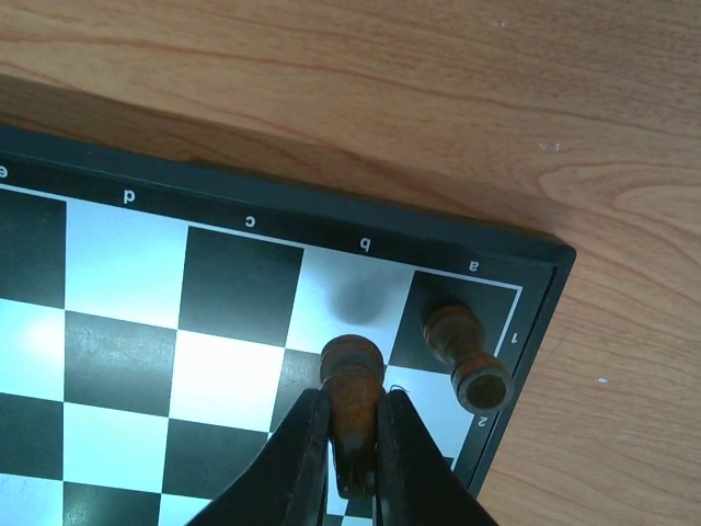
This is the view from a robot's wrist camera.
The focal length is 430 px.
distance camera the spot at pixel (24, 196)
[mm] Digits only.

110

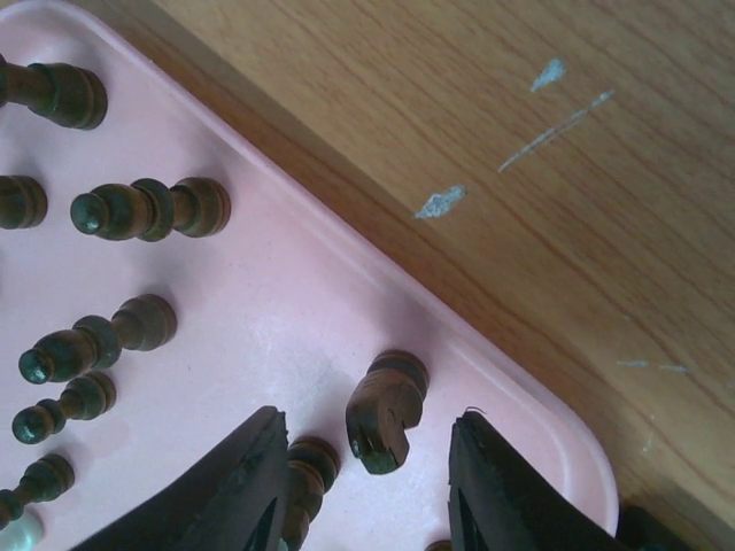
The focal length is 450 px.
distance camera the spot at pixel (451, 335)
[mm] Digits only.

118

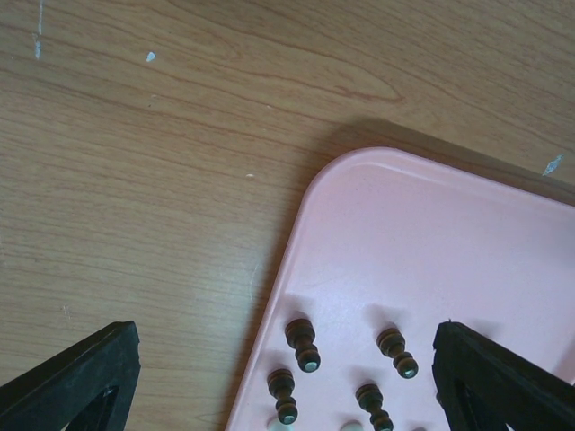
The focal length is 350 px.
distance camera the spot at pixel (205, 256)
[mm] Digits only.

172

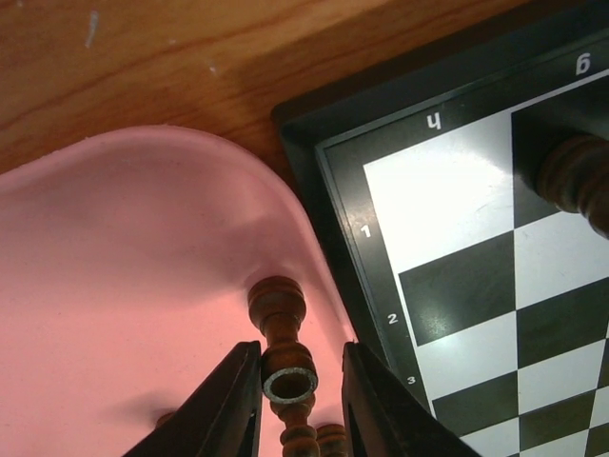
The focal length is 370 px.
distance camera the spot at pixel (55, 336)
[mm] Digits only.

106

